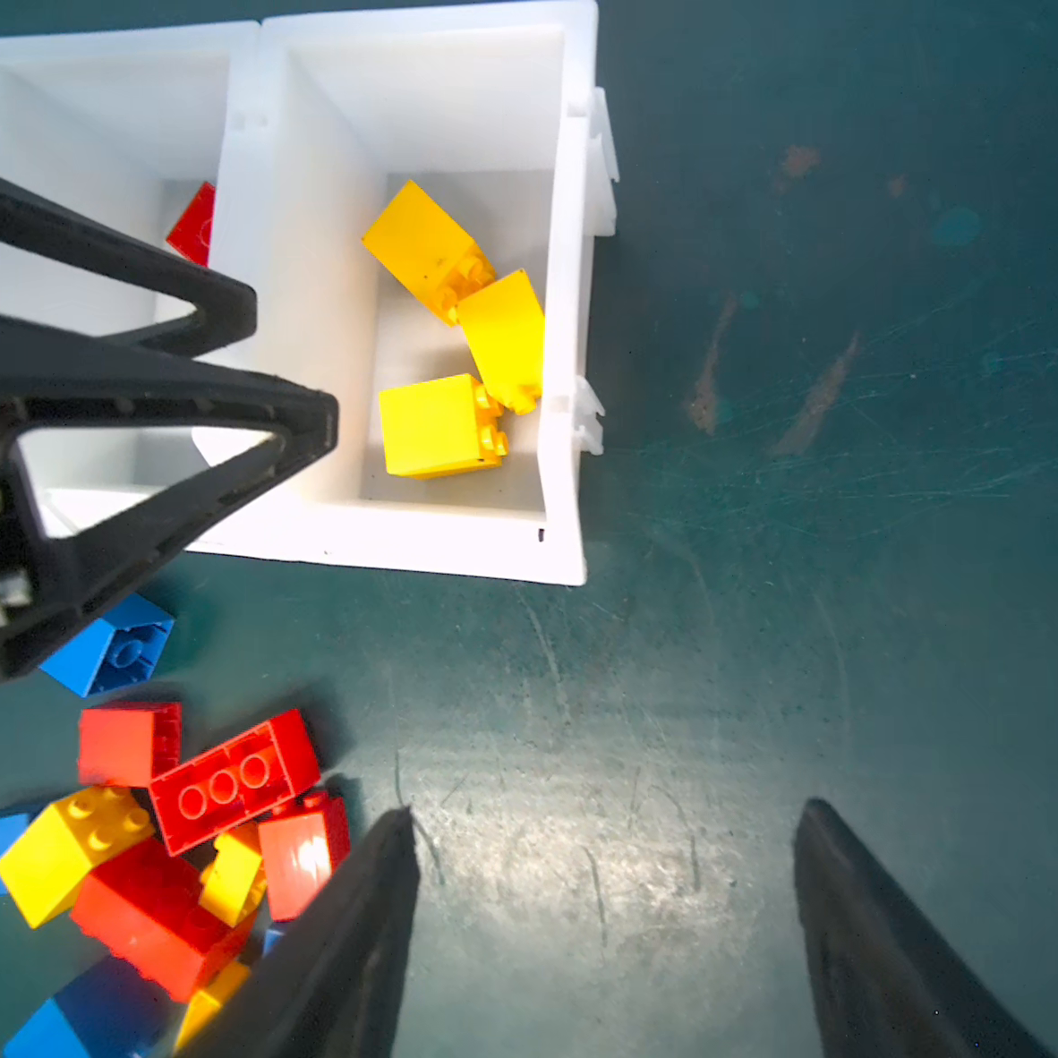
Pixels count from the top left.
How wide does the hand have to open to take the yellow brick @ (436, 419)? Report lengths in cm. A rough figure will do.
I'd estimate 5 centimetres.
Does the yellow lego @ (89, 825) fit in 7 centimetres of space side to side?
yes
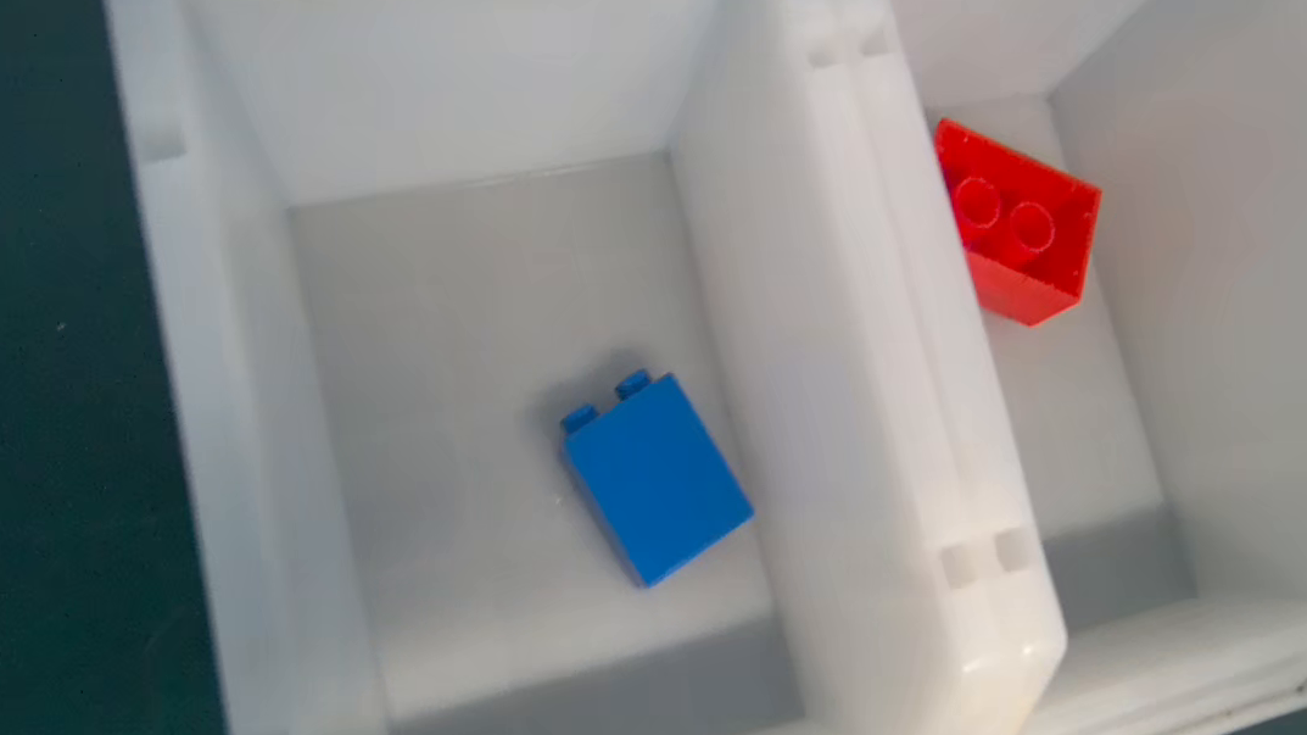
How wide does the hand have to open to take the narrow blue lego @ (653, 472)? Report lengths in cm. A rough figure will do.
I'd estimate 3 centimetres.
